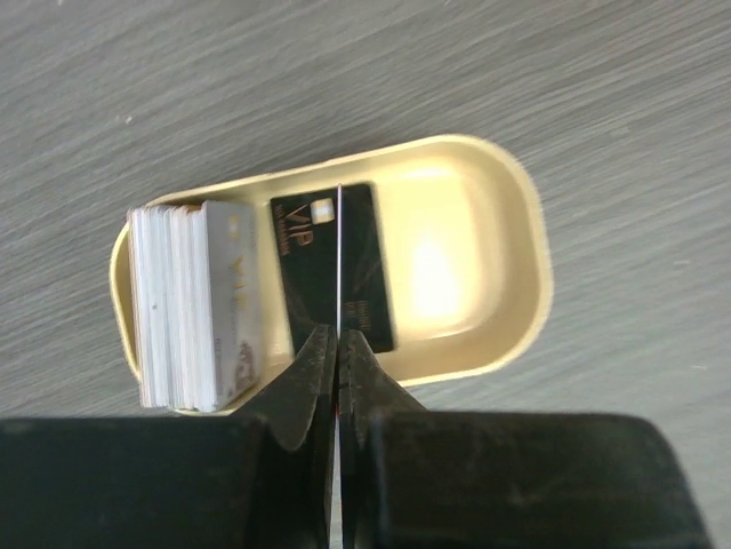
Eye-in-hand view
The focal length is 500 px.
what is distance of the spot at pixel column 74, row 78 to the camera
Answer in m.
0.255 m
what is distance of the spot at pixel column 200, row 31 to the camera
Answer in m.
0.250 m
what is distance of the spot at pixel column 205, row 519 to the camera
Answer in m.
0.030 m
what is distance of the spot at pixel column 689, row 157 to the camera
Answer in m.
0.244 m
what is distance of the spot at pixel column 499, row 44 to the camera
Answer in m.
0.244 m
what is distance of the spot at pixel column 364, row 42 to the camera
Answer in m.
0.247 m
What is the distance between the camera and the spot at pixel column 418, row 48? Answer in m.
0.246 m
